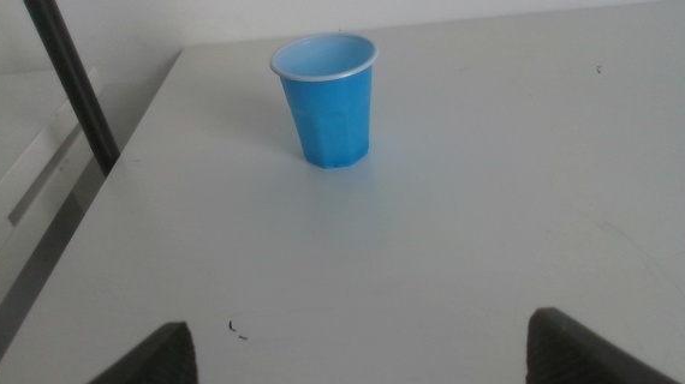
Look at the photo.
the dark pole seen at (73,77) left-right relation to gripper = left
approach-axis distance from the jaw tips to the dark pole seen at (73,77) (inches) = 12.9
